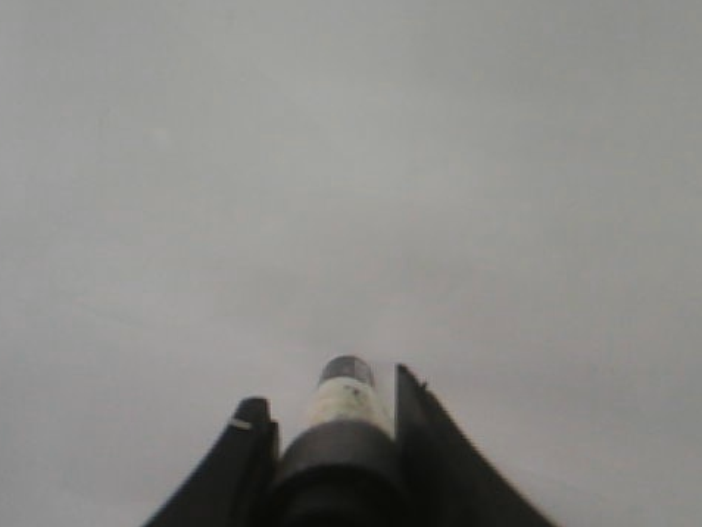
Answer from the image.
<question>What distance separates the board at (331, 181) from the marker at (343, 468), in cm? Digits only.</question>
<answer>14.5</answer>
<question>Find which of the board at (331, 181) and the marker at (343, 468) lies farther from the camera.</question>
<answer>board</answer>
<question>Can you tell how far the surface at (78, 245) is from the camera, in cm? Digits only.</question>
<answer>25.2</answer>
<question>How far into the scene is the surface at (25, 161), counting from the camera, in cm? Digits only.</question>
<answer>25.2</answer>
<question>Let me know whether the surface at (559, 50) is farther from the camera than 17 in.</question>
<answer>no</answer>
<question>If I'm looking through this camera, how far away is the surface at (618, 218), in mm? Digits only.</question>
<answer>211</answer>
